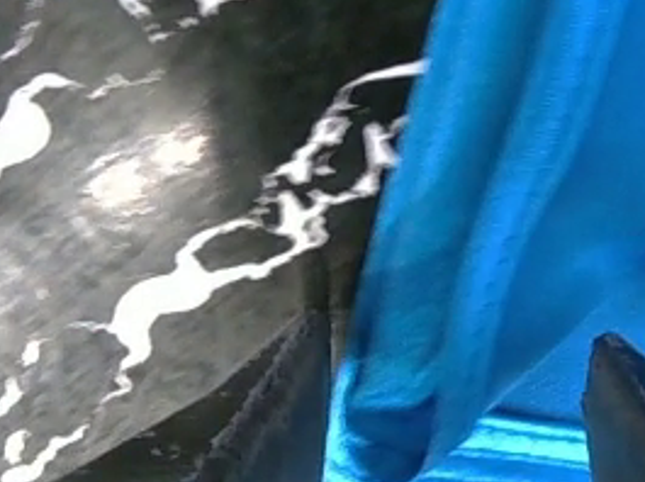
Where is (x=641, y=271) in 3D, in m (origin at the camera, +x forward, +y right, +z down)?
(0.149, 0.052, 0.005)

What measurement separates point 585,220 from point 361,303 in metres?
0.037

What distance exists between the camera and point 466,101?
0.440ft

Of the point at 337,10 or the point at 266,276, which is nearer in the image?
the point at 337,10

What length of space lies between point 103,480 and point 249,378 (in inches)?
1.31

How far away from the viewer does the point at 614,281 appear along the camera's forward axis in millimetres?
150

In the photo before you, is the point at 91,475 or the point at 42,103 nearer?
the point at 91,475

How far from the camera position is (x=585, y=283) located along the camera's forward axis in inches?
5.88

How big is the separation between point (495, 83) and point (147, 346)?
0.234 ft

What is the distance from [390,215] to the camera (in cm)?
14.4

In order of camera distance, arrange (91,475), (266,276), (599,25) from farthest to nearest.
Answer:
1. (266,276)
2. (599,25)
3. (91,475)

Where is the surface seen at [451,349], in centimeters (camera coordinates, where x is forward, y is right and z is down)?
(15.1, 2.1, 1.7)

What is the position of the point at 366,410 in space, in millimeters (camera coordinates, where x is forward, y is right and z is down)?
(157, 8, 28)

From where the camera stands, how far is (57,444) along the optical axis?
0.562 feet

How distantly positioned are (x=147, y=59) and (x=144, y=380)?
56 mm

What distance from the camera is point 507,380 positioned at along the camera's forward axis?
0.514ft

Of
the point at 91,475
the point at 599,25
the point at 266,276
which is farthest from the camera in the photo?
the point at 266,276

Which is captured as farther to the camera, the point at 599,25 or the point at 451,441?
the point at 451,441

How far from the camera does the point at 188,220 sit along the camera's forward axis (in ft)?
0.490

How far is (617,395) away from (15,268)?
0.306 ft

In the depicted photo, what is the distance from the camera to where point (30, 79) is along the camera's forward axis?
13.9cm

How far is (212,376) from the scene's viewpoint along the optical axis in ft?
0.537
